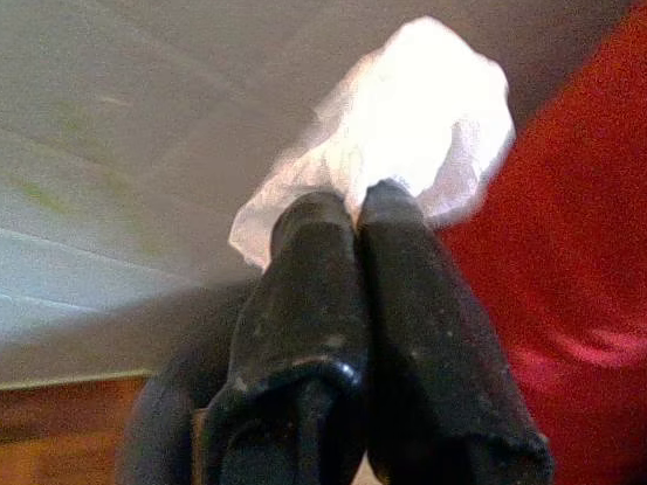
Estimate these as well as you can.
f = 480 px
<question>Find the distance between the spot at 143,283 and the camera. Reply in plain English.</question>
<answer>The spot at 143,283 has a depth from the camera of 0.405 meters.</answer>
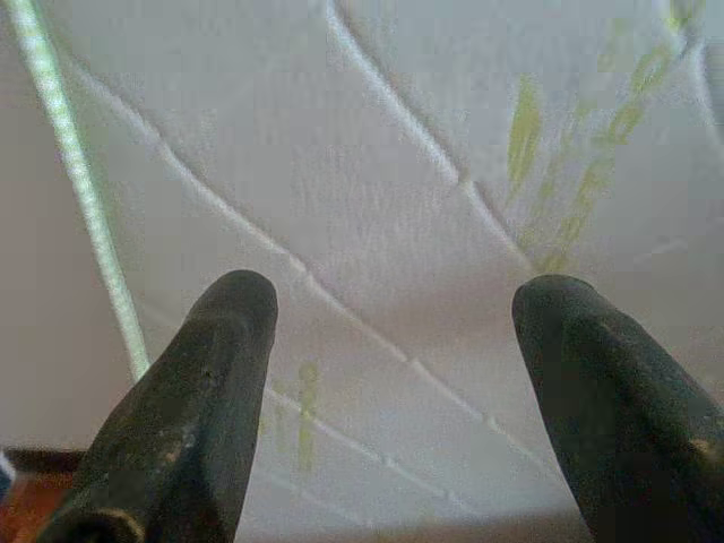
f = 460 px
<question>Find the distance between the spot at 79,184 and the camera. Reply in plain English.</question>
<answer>The spot at 79,184 has a depth from the camera of 0.186 meters.</answer>
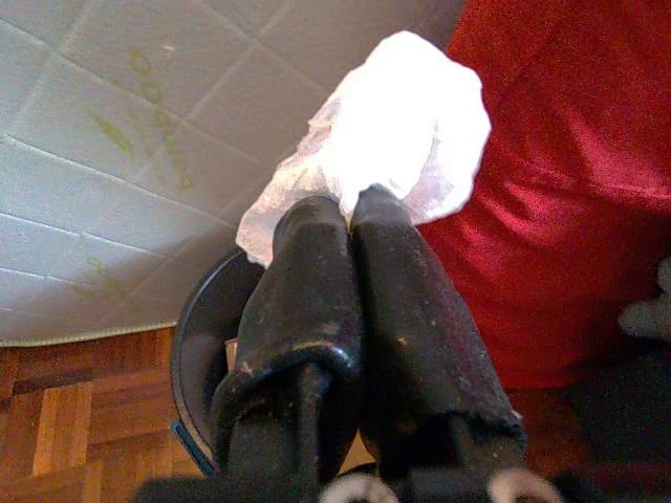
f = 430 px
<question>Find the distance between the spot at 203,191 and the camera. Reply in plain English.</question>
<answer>The spot at 203,191 has a depth from the camera of 0.397 meters.</answer>
